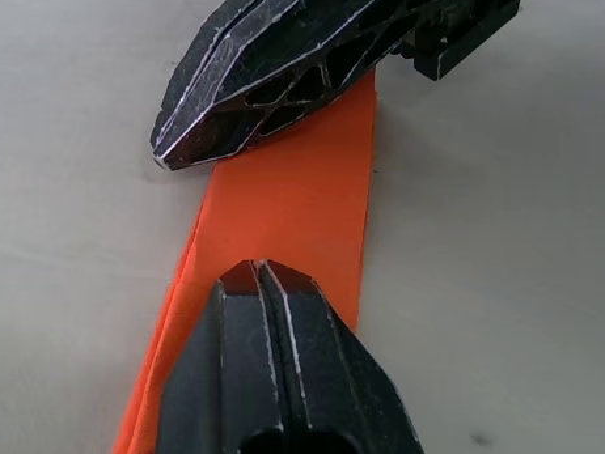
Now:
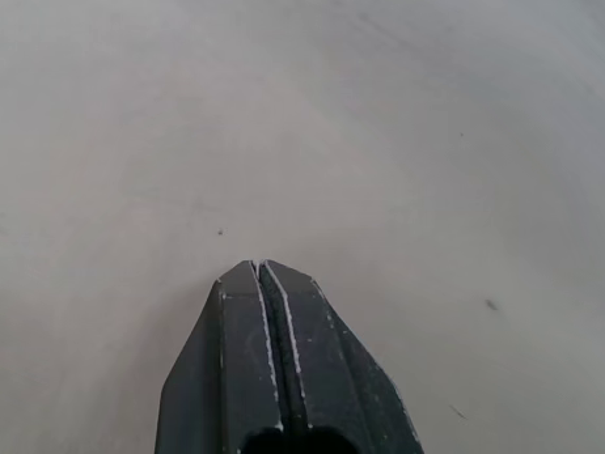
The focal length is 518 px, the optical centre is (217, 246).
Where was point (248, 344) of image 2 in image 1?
on the gripper
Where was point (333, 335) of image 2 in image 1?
on the gripper
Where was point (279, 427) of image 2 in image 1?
on the gripper
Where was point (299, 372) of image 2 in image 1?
on the gripper
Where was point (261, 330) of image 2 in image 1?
on the gripper
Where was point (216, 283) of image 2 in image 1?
on the gripper
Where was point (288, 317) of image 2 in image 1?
on the gripper
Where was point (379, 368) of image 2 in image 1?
on the gripper
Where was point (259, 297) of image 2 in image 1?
on the gripper
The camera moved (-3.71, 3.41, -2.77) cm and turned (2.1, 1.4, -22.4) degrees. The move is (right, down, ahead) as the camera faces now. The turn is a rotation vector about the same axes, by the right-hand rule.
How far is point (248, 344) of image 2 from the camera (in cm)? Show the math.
Same point in image 1: it moves with the camera, so can't triangulate
Depth by eye ≈ 6.7 cm
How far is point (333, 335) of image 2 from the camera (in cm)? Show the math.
Same point in image 1: it moves with the camera, so can't triangulate
Depth by eye ≈ 7.0 cm
